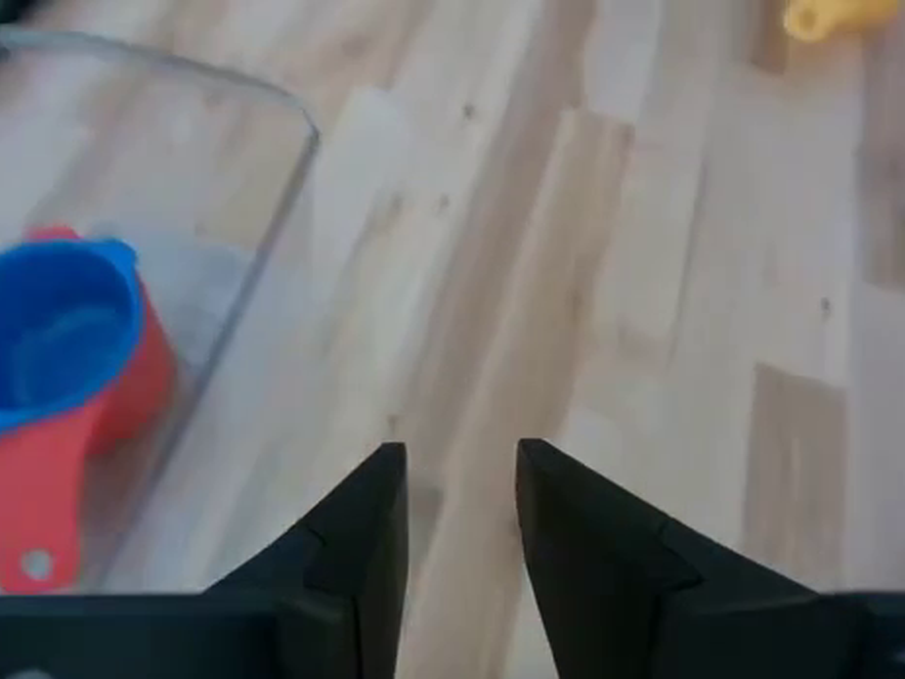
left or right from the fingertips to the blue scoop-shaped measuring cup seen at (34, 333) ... left
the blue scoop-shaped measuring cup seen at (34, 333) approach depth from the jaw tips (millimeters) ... 174
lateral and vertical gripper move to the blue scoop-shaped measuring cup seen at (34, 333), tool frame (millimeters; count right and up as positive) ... (-178, -31)
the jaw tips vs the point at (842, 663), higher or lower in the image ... higher
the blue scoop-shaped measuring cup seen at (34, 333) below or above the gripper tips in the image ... above
